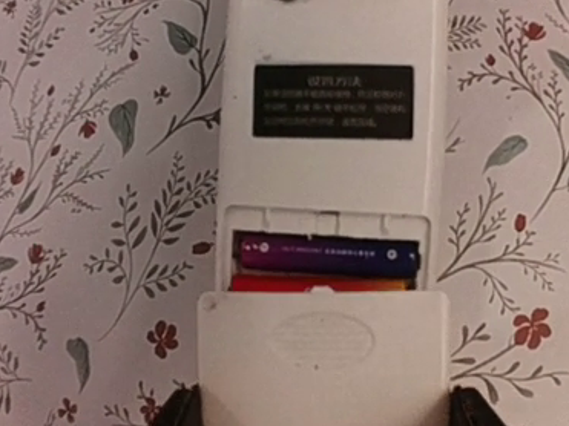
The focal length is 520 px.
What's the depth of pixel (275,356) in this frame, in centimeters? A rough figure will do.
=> 10 centimeters or so.
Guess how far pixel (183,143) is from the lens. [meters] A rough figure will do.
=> 0.27 meters, roughly.
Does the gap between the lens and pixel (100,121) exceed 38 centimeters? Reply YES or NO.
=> NO
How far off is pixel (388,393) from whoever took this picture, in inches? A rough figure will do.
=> Close to 4 inches.
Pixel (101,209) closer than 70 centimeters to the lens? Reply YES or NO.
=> YES
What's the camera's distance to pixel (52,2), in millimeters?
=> Its depth is about 331 millimeters.
